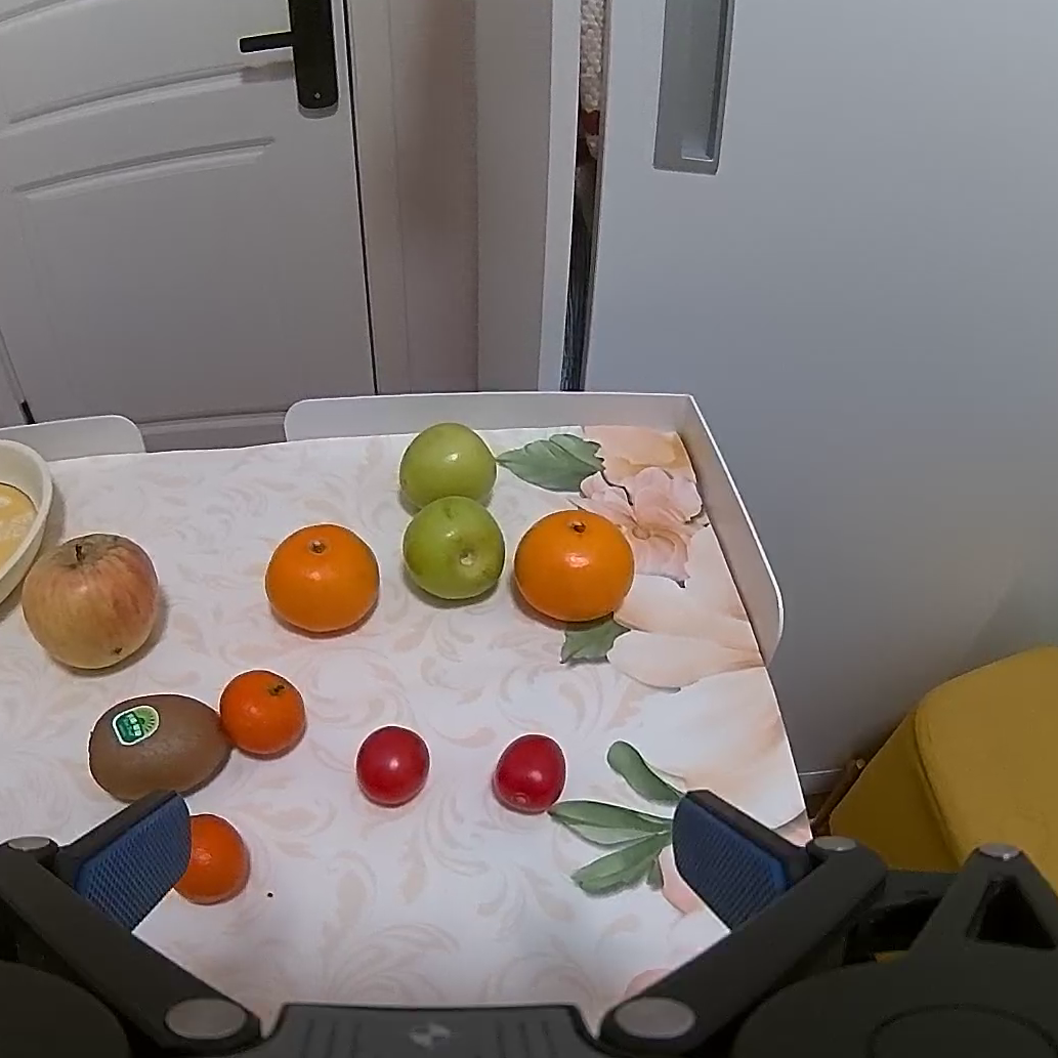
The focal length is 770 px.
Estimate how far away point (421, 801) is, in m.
0.332
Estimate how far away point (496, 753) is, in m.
0.347
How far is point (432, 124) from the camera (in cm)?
105.7
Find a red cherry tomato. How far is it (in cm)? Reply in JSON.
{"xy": [391, 765], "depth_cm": 31.9}
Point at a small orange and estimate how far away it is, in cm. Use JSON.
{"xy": [573, 561], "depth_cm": 37.2}
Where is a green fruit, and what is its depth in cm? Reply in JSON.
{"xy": [454, 548], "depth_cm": 38.3}
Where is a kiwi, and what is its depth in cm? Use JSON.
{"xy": [158, 743], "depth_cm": 31.6}
